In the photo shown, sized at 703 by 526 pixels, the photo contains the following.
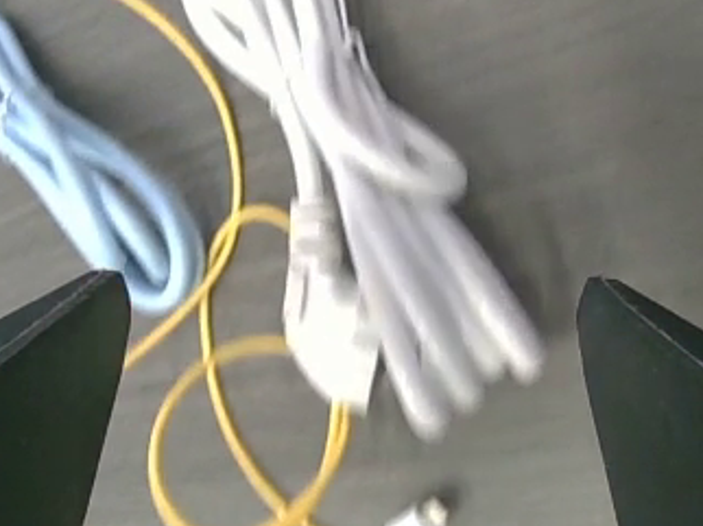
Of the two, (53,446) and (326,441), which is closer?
(53,446)

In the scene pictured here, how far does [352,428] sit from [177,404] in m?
0.07

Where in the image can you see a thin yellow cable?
(204, 426)

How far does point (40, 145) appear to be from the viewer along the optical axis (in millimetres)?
296

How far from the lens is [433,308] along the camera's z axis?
207 millimetres

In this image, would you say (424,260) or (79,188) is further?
(79,188)

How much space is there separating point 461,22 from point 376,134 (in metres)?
0.05

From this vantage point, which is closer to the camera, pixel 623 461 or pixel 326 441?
pixel 623 461

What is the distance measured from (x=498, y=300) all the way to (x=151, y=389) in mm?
145

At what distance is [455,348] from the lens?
0.21 meters

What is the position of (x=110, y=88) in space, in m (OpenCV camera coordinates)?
(-0.089, -0.065, 0.312)

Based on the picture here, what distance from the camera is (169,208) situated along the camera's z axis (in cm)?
27.1

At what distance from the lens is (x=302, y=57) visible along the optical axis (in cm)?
22.6

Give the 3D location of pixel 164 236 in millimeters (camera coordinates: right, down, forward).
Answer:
(-63, -9, 289)

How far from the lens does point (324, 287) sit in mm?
226

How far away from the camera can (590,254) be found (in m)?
0.22

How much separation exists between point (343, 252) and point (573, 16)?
0.284ft

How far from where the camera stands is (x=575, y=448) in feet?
0.73
